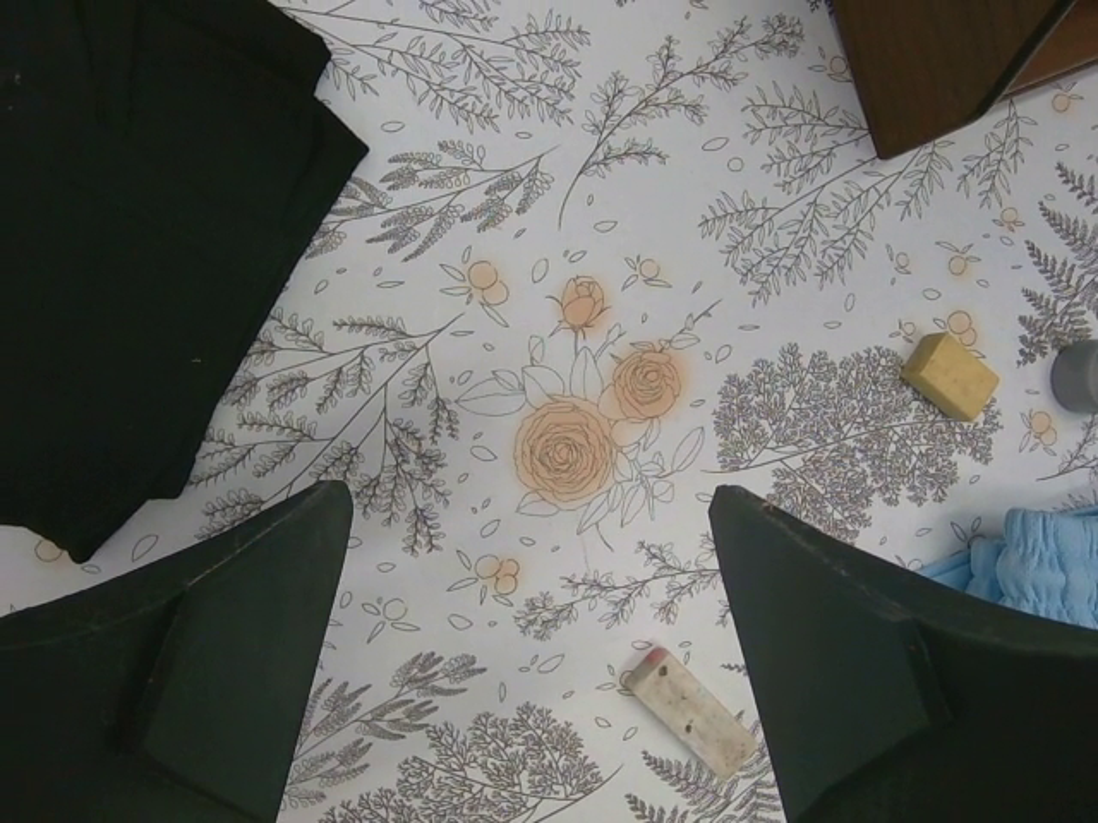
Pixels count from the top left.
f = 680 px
the pale block near (944, 369) real width (cm): 2.4
the tan eraser near (661, 681) est. width (cm): 1.9
approx. length of the tan eraser near (661, 681) (cm): 5.5
length estimate for the pale block near (944, 369) (cm): 3.6
straight-line distance the pale block near (944, 369) to the light blue cloth near (1038, 570) (cm): 8.2
